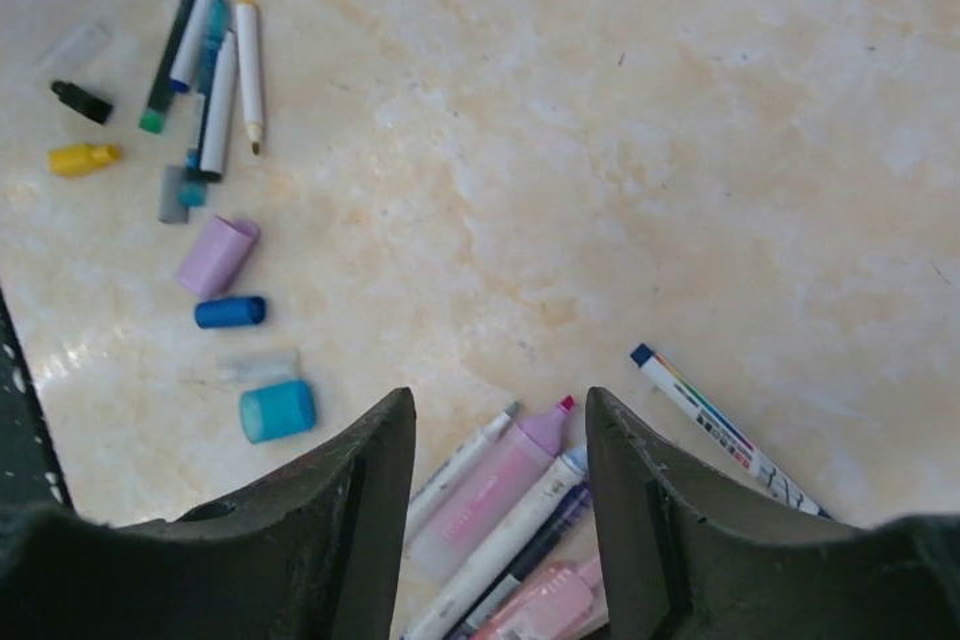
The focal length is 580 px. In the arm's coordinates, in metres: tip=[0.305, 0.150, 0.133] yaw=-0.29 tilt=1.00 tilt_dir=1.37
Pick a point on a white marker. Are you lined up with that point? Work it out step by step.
White marker: at (467, 456)
Going straight down, the gripper lands at: (541, 400)
Gap right in the picture ~ -0.033 m
Gap up in the picture ~ -0.026 m
Picture right, in the arm's axes = (cos(yaw), sin(yaw)) = (cos(-0.29), sin(-0.29)) = (0.958, -0.286)
Picture up, in the arm's axes = (-sin(yaw), cos(yaw)) = (0.286, 0.958)
Move = gap right * picture right + gap up * picture up = -0.033 * (0.958, -0.286) + (-0.026) * (0.286, 0.958) = (-0.039, -0.015) m
Goal = tip + move = (0.305, 0.150) + (-0.039, -0.015) = (0.266, 0.135) m
Length of the move = sqrt((-0.039)**2 + (-0.015)**2) = 0.042 m
Lined up (within 0.02 m)? 0.042 >= 0.02, so no
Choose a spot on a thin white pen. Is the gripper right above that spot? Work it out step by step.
Thin white pen: at (251, 107)
Going straight down, the gripper lands at: (541, 400)
Gap right in the picture ~ -0.155 m
Gap up in the picture ~ 0.154 m
Picture right, in the arm's axes = (cos(yaw), sin(yaw)) = (cos(-0.29), sin(-0.29)) = (0.958, -0.286)
Picture up, in the arm's axes = (-sin(yaw), cos(yaw)) = (0.286, 0.958)
Move = gap right * picture right + gap up * picture up = -0.155 * (0.958, -0.286) + 0.154 * (0.286, 0.958) = (-0.104, 0.192) m
Goal = tip + move = (0.305, 0.150) + (-0.104, 0.192) = (0.201, 0.342) m
Length of the move = sqrt((-0.104)**2 + 0.192**2) = 0.218 m
Lined up (within 0.02 m)? 0.218 >= 0.02, so no
